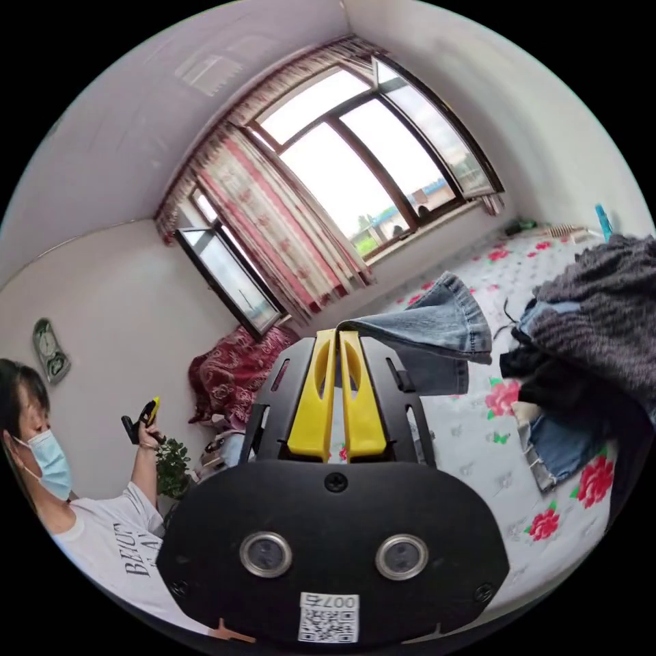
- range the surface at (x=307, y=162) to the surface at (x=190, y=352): 2.25 m
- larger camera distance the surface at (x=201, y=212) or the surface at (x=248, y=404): The surface at (x=201, y=212)
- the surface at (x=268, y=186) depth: 1.43 m
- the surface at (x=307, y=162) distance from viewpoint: 1.46 m
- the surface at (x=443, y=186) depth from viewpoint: 1.43 m
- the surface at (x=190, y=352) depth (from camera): 1.67 m
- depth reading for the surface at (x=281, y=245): 1.67 m
